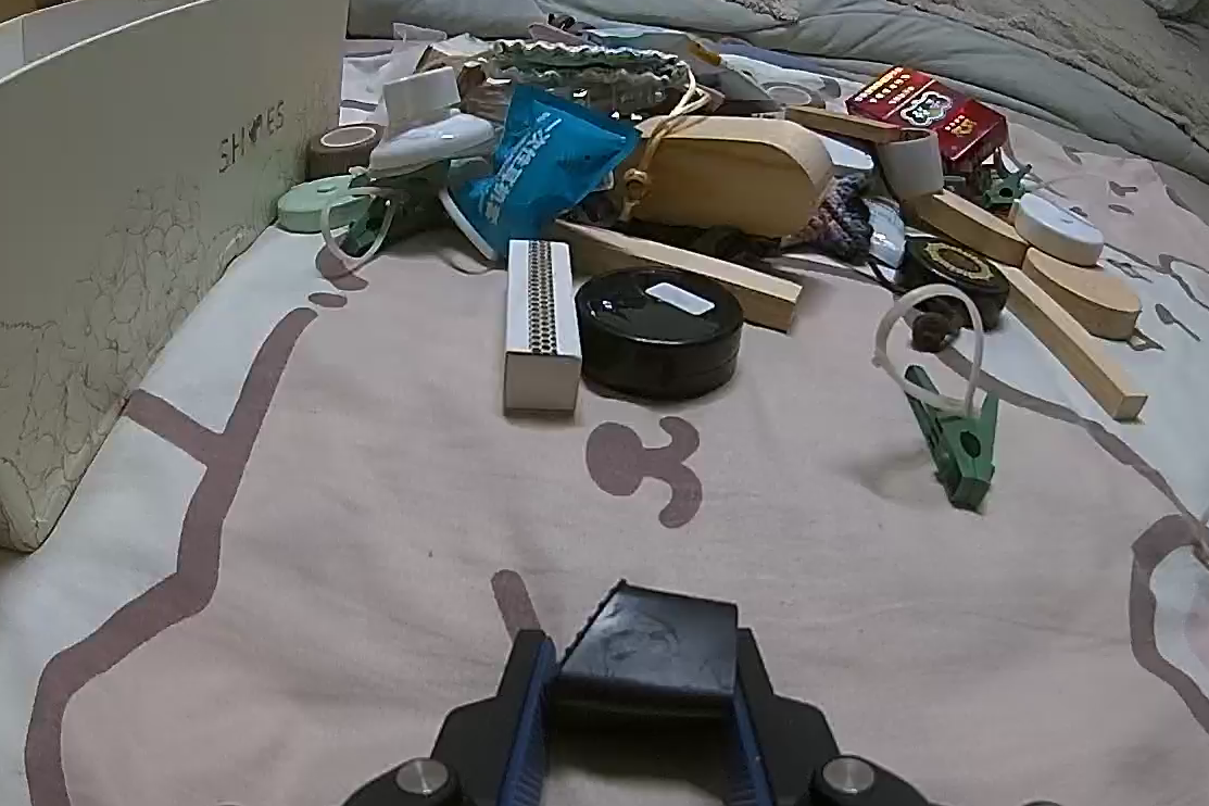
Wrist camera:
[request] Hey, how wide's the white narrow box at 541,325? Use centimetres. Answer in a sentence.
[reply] To grasp the white narrow box at 541,325, the gripper must open about 1.9 centimetres.
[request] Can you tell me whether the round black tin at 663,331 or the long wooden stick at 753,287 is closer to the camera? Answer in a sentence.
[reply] Of the round black tin at 663,331 and the long wooden stick at 753,287, the camera is closer to the round black tin.
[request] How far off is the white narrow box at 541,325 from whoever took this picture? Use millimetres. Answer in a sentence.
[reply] The z-distance from the camera to the white narrow box at 541,325 is 167 millimetres.
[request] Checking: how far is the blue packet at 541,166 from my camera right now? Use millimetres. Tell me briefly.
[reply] The depth of the blue packet at 541,166 is 208 millimetres.
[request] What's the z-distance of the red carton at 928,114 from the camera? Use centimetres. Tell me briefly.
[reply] The depth of the red carton at 928,114 is 32.5 centimetres.
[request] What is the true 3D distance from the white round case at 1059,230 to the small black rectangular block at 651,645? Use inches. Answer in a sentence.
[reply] The real-world distance between the white round case at 1059,230 and the small black rectangular block at 651,645 is approximately 12.2 inches.
